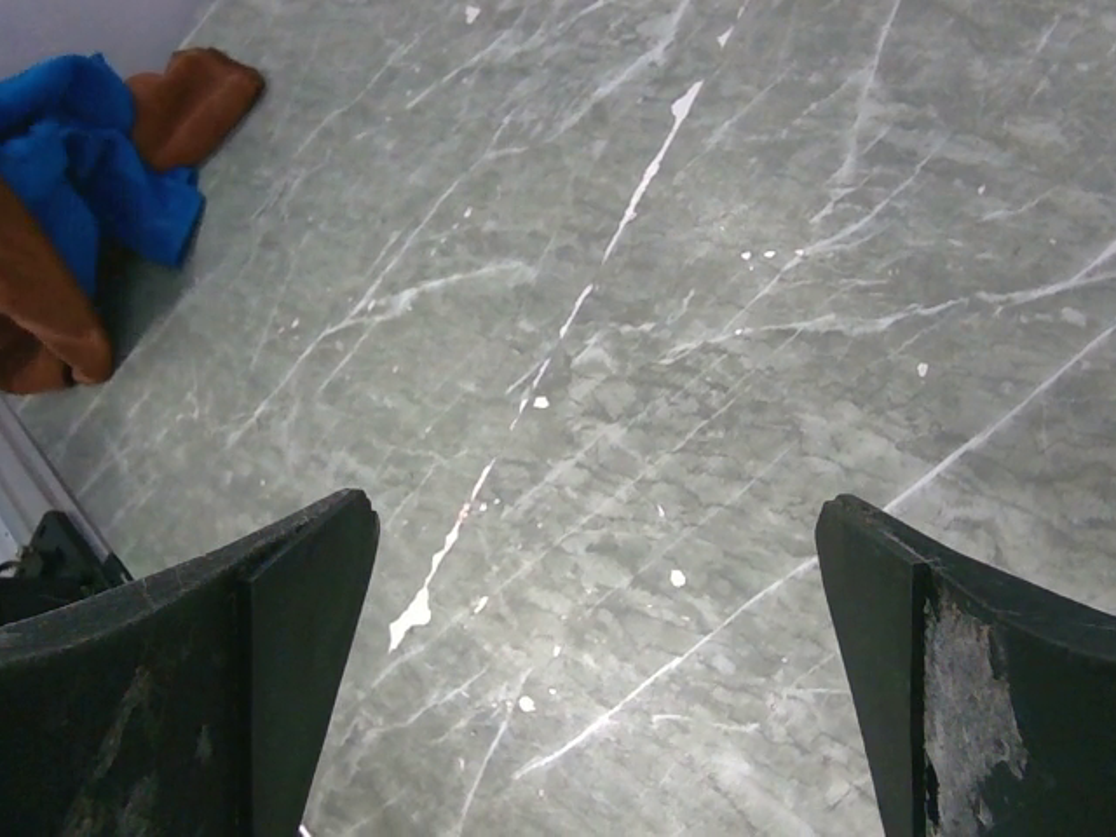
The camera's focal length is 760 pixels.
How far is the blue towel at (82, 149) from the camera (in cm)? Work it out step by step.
True size ≈ 10.5 cm
Edge pixels: (24, 204), (133, 101)
Apparent size = √((133 − 24)² + (204 − 101)²) = 150 px
Depth = focal length × true size ÷ apparent size = 760 × 10.5 ÷ 150 = 53.2 cm
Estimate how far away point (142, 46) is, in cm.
63.0
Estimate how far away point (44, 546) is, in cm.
55.3
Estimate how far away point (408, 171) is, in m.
0.458
